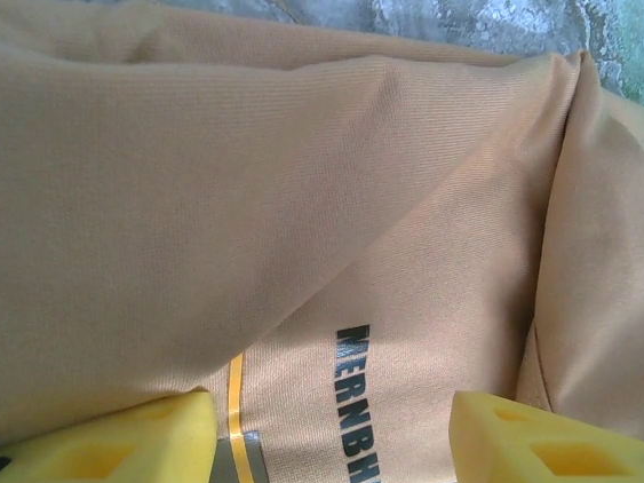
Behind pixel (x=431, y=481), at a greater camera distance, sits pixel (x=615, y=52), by 0.04 m.
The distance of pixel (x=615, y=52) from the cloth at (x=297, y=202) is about 0.14 m.
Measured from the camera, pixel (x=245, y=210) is 0.08 m away.
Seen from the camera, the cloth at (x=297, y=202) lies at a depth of 0.08 m.
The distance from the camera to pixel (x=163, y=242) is 0.07 m.
